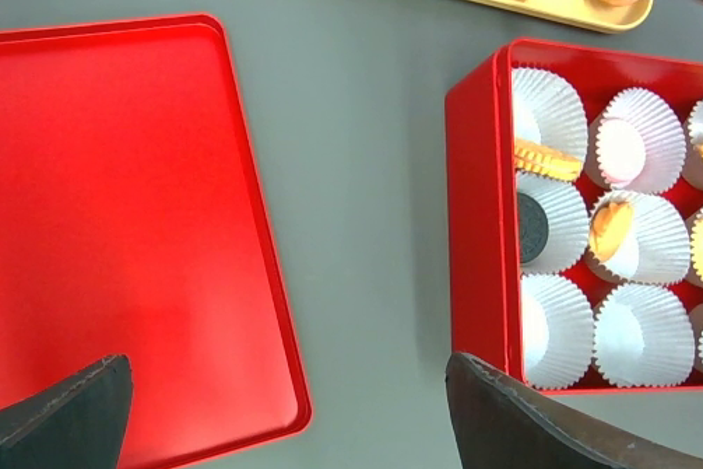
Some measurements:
Operator: The pink cookie is the target. Which way does the red box at (487, 325) have to move in the image to reach it, right or left? Format: JSON
Robot: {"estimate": "right"}
Operator: Assuming the fingertips can cover 0.4 m in a straight line, is the paper cup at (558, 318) close enough for them to reach? Format: JSON
Robot: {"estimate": true}
Operator: From the pink cookie, is the red box at (487, 325) down or up in the frame? Format: JSON
Robot: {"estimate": "down"}
